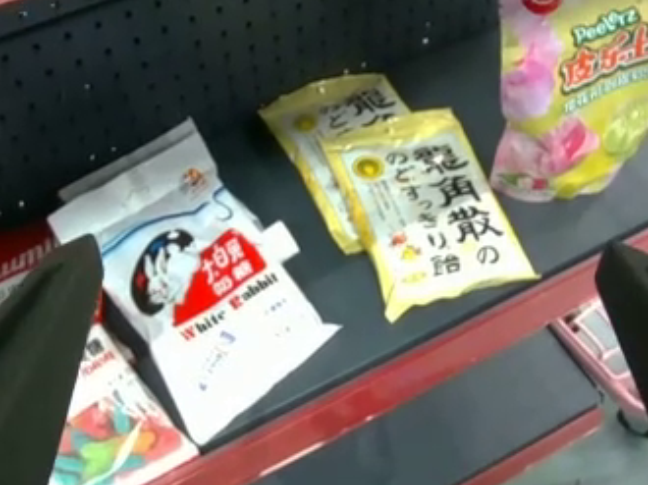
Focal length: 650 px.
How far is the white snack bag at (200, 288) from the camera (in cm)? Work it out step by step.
True size ≈ 20.8 cm
Opposite edges: (124, 173), (268, 390)
Size in the image = √((268 − 124)² + (390 − 173)²) = 260 px
Distance from the camera = focal length × true size / size in the image = 650 × 20.8 / 260 = 52.0 cm
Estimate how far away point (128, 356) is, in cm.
50.0
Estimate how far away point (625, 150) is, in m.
0.556
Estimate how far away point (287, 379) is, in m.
0.492
